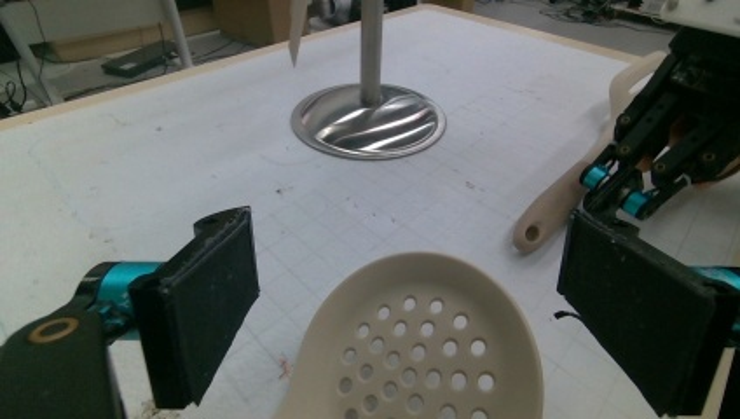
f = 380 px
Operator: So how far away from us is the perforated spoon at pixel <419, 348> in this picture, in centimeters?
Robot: 16.3 centimeters.
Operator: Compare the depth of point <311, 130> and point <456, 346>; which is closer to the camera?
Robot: Point <456, 346>.
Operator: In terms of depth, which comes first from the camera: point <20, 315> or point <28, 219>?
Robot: Point <20, 315>.
